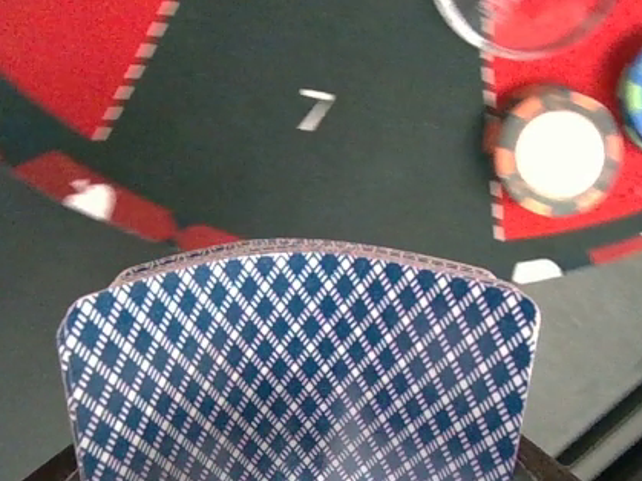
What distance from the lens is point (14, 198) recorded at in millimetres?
197

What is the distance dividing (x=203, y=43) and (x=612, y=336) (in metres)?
0.18

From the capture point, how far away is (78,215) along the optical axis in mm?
199

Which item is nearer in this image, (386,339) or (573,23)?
(386,339)

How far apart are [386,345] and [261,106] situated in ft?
0.45

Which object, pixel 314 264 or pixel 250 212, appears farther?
pixel 250 212

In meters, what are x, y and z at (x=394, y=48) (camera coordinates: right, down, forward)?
(0.024, -0.063, 0.198)

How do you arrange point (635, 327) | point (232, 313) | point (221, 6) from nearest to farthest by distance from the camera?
1. point (232, 313)
2. point (221, 6)
3. point (635, 327)

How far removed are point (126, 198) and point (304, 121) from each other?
0.212ft

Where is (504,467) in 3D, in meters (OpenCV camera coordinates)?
(0.023, 0.029, 0.076)

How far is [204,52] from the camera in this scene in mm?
194

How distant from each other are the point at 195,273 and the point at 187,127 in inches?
5.37

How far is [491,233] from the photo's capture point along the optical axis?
20.9 centimetres

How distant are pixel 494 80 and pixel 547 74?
0.02 metres

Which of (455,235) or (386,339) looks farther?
(455,235)

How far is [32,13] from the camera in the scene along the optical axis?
189 millimetres

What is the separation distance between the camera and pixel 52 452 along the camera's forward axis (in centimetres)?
21.0

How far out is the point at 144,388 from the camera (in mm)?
71

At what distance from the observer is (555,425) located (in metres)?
0.22

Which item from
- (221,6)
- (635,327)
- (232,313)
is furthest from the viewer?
(635,327)

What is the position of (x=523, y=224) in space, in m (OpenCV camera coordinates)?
(0.069, -0.006, 0.209)

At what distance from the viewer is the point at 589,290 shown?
216mm

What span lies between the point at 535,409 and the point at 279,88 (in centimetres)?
14.8
